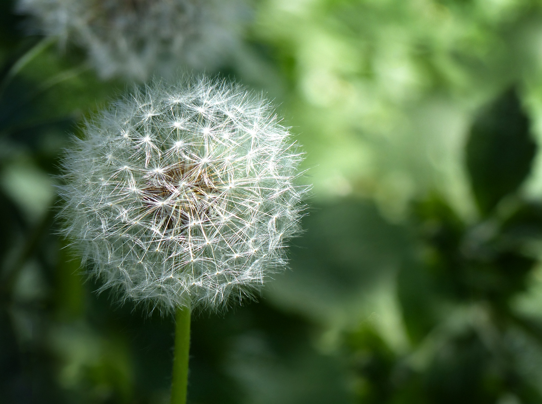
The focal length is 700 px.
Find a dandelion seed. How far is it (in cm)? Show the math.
Pixel: (184, 195)
Opposite edges: (60, 214), (298, 175)
Span in the image = √((298 - 60)² + (214 - 175)²) = 241 px
Real span ≈ 4.9 cm
Distance = focal length × real span / span in the image = 700 × 4.9 / 241 = 14.2 cm
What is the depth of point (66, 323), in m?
0.201
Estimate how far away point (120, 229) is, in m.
0.139
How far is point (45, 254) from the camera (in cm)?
20.6
